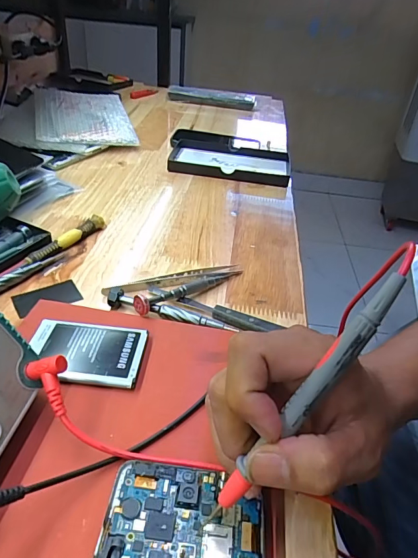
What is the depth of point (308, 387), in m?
0.170
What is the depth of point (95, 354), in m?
0.279
